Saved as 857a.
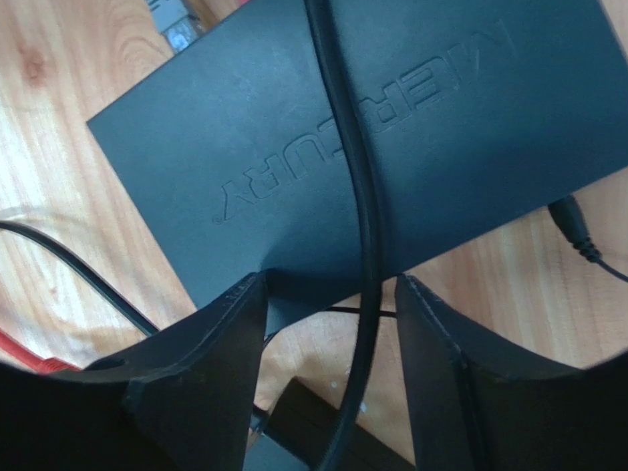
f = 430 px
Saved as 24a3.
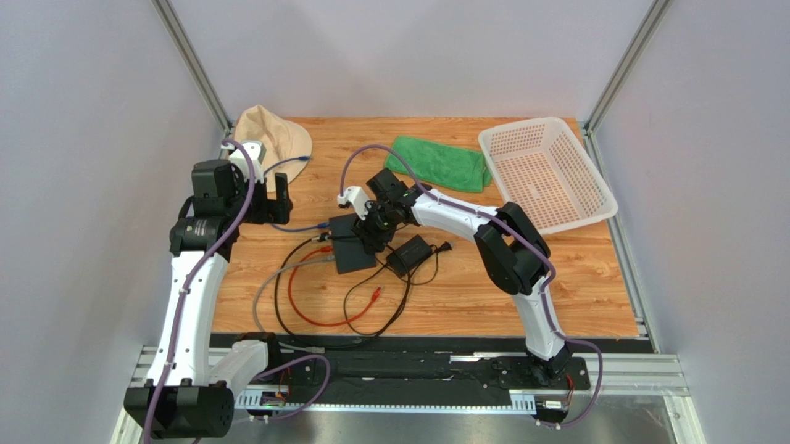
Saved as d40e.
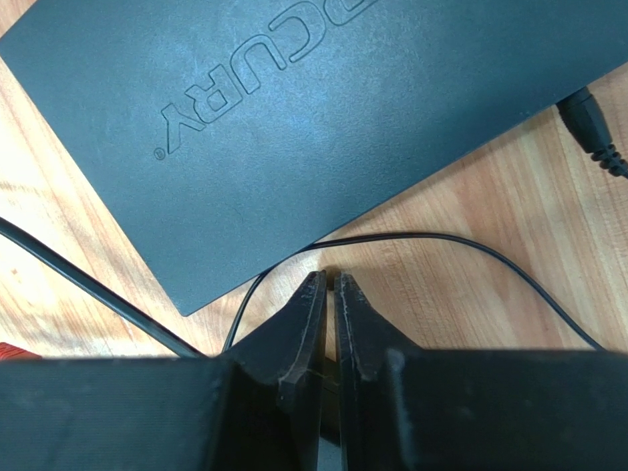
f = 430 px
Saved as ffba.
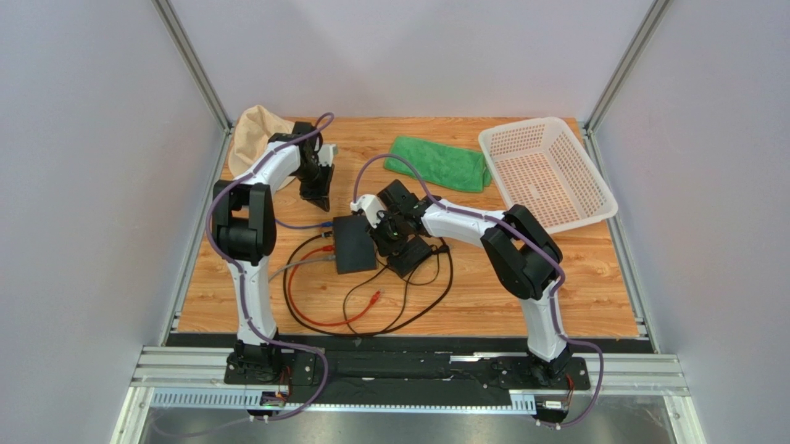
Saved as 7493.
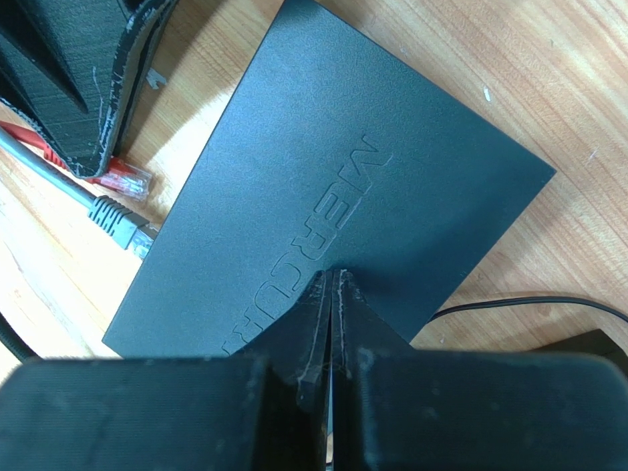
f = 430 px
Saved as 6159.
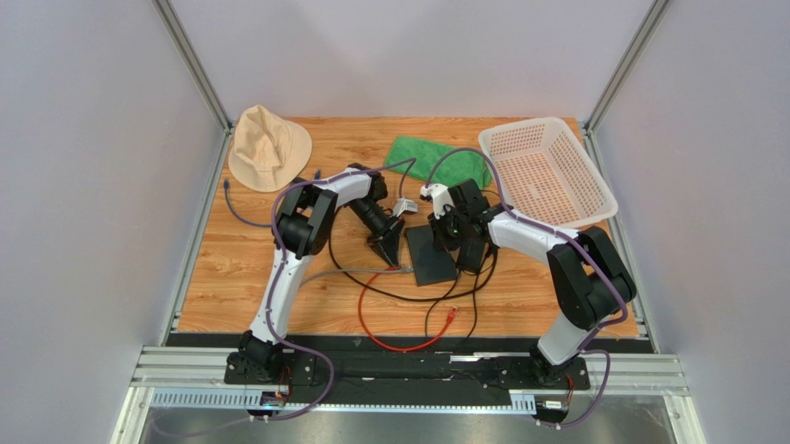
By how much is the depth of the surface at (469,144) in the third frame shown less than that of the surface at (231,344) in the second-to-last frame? 6.4 cm
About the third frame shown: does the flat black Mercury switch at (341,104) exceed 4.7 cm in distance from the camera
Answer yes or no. yes
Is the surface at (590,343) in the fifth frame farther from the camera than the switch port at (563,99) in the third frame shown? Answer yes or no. yes
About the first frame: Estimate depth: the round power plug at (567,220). 14.2 cm
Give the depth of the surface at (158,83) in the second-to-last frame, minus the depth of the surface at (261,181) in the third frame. 5.7 cm
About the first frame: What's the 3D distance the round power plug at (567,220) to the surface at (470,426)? 10.6 cm
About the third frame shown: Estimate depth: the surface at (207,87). 11.8 cm
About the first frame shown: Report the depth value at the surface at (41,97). 18.7 cm
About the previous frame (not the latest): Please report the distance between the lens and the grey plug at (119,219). 18.0 cm
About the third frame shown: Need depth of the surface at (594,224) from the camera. 12.8 cm
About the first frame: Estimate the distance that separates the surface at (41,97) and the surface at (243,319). 14.8 cm
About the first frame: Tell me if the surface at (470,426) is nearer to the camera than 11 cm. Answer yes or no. yes
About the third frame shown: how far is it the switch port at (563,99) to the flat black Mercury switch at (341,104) 5.6 cm
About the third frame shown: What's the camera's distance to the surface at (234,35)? 11.2 cm
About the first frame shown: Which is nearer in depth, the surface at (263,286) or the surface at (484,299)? the surface at (263,286)
